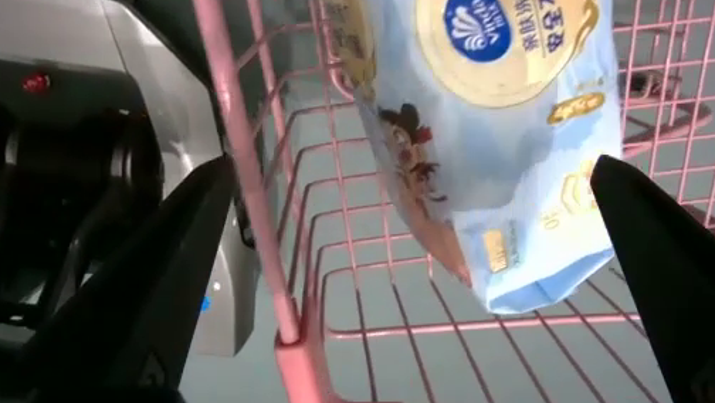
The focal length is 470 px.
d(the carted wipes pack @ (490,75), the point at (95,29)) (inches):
23
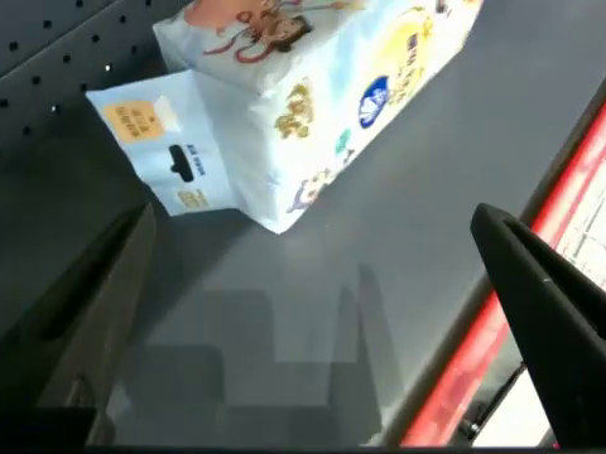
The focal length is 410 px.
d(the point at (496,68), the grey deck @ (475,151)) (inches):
3
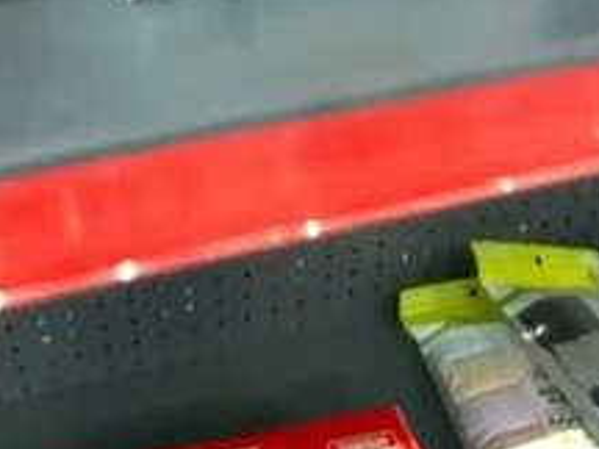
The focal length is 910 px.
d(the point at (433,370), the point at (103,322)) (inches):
11
